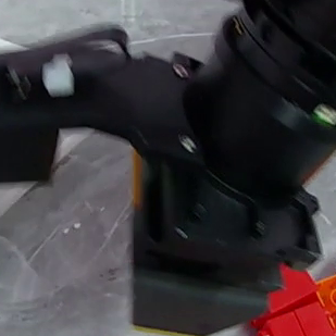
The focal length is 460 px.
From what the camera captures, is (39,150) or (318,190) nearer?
(39,150)

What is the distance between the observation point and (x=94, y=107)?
0.14 meters

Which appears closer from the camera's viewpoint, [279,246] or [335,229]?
[279,246]

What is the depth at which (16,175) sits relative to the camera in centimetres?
15.0

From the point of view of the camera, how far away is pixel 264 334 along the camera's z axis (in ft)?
0.84

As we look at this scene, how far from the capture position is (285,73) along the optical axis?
0.12 metres

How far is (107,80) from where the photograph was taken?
14.8cm

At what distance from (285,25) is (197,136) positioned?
0.05 metres

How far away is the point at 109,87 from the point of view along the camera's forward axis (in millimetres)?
146

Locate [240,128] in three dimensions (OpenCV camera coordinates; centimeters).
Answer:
(2.2, -1.2, 13.6)

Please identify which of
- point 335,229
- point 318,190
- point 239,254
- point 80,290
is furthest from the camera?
point 318,190

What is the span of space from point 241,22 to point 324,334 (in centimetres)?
20.2

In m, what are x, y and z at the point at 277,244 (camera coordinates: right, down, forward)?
(0.036, 0.024, 0.146)

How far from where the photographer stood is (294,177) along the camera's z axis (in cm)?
14.3

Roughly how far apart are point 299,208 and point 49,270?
0.21 m

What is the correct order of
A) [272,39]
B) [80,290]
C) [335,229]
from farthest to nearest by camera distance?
[335,229]
[80,290]
[272,39]

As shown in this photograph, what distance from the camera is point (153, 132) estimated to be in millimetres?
142

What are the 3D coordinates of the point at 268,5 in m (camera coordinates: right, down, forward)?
(0.028, -0.045, 0.117)

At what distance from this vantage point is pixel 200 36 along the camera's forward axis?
512 mm

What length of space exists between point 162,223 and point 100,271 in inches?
6.97

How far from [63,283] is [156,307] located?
16.0 cm

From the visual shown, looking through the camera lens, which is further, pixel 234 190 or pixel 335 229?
pixel 335 229
